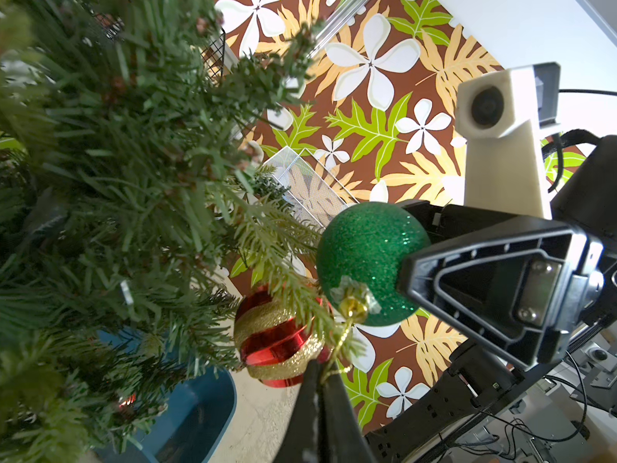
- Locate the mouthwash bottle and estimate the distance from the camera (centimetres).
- I can't see the mouthwash bottle here.
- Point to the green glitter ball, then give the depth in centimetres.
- [368, 256], 10.5 centimeters
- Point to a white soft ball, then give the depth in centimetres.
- This photo doesn't show any white soft ball.
